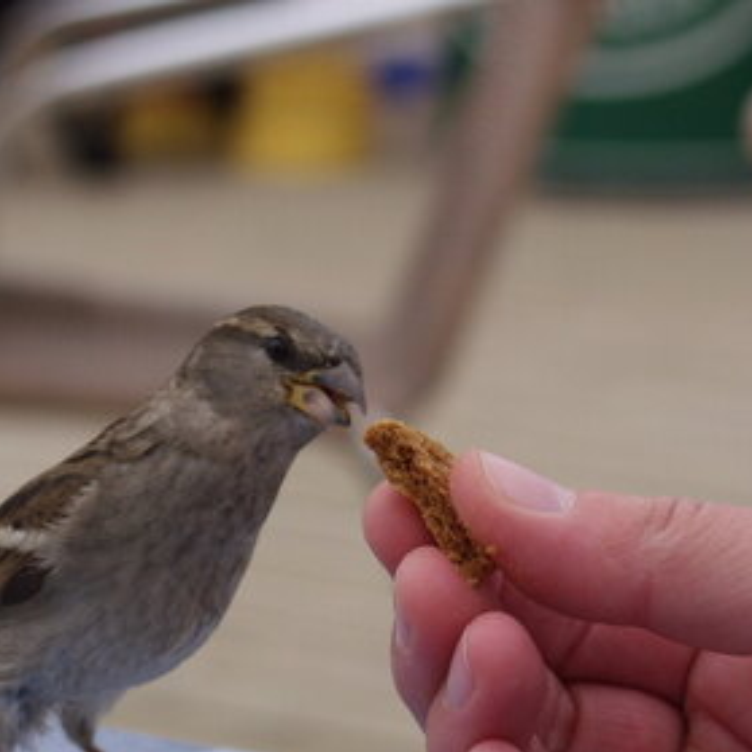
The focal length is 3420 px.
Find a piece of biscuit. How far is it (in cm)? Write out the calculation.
Location: (429, 491)
Edge pixels: (384, 421), (483, 578)
Size in the image = sqrt((483 - 384)^2 + (578 - 421)^2) = 186 px
Real size: about 3.3 cm
Distance = focal length * real size / size in the image = 3420 * 3.3 / 186 = 60.7 cm
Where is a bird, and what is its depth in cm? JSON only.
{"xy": [111, 548], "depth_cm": 60.1}
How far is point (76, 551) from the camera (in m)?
0.604
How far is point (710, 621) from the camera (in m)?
0.647
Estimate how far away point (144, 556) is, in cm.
59.8
